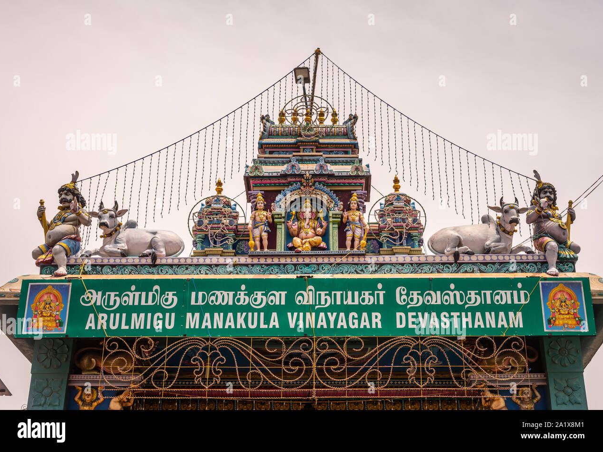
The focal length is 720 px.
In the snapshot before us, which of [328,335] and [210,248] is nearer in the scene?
[328,335]

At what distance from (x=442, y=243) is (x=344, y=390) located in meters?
4.47

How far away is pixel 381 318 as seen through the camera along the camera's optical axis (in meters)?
16.4

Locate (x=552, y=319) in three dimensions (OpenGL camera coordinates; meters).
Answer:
(5.67, -2.13, -16.32)

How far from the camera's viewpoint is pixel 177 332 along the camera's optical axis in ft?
53.7

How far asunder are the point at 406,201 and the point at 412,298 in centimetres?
408

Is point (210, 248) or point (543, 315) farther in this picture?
point (210, 248)

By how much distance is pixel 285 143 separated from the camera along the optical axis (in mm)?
22297

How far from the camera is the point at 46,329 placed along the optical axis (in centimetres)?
1648

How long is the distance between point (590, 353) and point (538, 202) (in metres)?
4.01

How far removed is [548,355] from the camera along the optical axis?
55.1 feet

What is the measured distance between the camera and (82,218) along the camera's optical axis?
1853 cm

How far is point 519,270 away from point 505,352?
2007 mm

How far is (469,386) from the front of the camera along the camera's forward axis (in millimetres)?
17362

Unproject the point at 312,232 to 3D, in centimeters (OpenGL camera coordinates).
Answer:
(29, -18, -1947)

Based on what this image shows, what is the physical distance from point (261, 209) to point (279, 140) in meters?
3.31

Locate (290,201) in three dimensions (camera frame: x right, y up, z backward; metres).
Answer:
(-0.30, 0.69, -20.19)

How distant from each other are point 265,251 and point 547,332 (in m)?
7.10

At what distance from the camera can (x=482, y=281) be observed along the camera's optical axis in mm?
16675

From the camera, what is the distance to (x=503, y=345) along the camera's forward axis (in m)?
17.4

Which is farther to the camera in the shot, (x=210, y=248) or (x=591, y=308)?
(x=210, y=248)
